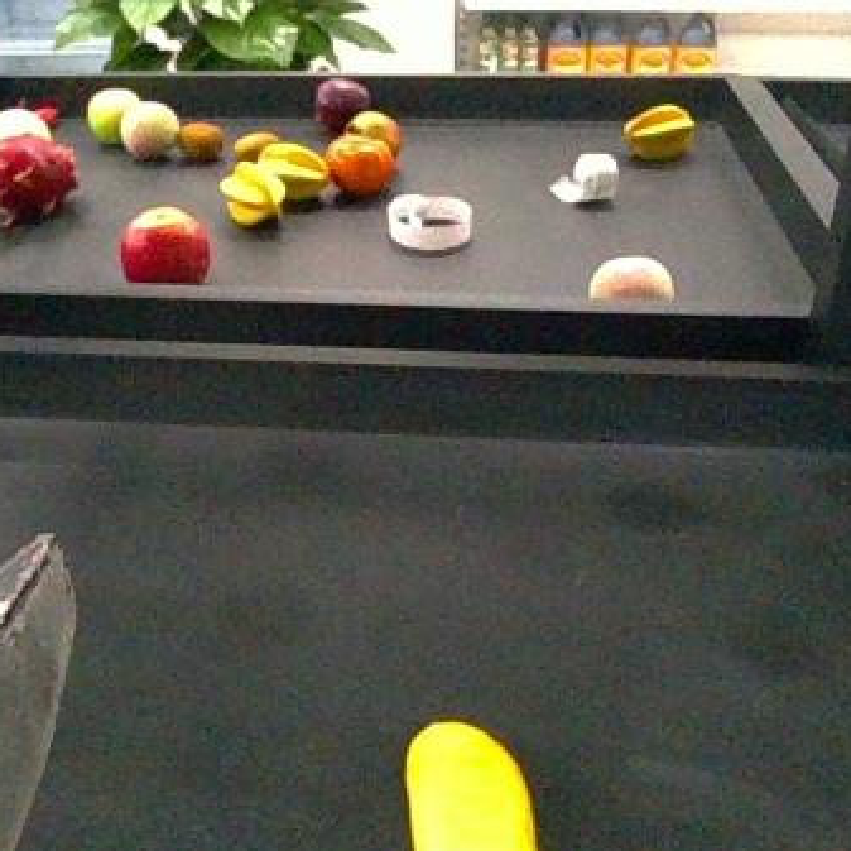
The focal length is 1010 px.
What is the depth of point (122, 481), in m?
0.80
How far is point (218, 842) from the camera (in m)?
0.53
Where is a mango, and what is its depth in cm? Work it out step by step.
Pixel: (476, 824)
Endpoints: (409, 838), (534, 818)
Apparent span = √((534 - 409)² + (838 - 818)²) = 127 px
True span ≈ 6.3 cm
Distance from the camera = focal length · true span / apparent span = 1010 · 6.3 / 127 = 50.1 cm
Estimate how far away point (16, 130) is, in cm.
139.0
